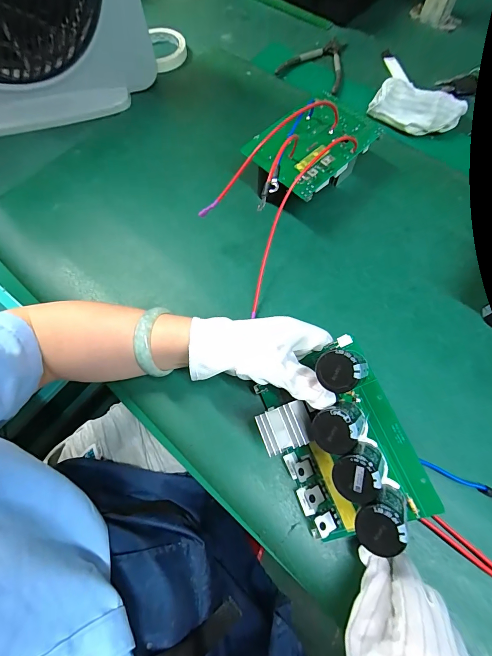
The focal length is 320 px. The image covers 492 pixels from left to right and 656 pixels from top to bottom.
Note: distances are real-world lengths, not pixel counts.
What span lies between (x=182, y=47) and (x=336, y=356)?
0.608 metres

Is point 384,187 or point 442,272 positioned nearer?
point 442,272

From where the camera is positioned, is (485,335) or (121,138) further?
(121,138)

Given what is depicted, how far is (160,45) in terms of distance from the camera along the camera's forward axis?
56.4cm

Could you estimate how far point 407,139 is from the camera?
1.555ft

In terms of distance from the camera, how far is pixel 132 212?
1.432ft

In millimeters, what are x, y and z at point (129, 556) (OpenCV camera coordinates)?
(-126, 247, 343)

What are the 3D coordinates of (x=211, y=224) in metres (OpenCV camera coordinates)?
(-0.047, -0.140, 0.431)

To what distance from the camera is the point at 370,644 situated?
0.715 feet

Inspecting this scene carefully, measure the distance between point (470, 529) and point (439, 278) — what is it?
0.267 meters

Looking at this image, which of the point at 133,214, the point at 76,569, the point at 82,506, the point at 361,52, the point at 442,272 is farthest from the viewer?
the point at 361,52

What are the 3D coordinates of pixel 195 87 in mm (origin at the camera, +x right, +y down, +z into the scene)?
(-82, -392, 519)

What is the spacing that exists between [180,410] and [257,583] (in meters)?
0.402

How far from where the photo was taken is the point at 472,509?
0.299m

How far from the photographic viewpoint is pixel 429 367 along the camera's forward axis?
35.6cm

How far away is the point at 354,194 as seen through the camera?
43.7cm

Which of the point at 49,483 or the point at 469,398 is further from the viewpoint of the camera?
the point at 469,398

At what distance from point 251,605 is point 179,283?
1.618ft

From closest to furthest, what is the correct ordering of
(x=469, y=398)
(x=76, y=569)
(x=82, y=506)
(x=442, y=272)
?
(x=76, y=569) < (x=82, y=506) < (x=469, y=398) < (x=442, y=272)

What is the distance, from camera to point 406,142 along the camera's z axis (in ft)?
1.549

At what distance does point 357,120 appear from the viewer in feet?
1.355

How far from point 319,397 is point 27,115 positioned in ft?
1.934

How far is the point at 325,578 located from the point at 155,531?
19.8 cm
